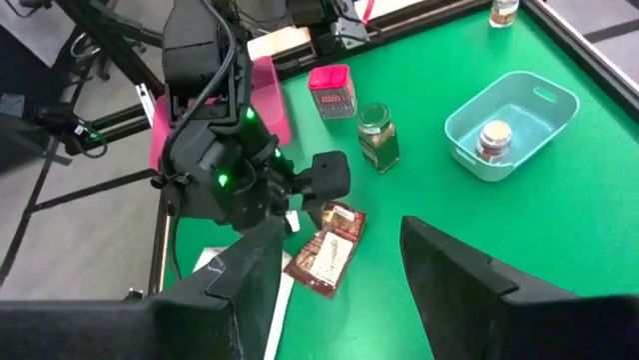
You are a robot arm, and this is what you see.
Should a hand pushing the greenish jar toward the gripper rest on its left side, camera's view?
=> No
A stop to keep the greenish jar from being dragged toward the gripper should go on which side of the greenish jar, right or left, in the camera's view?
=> Left
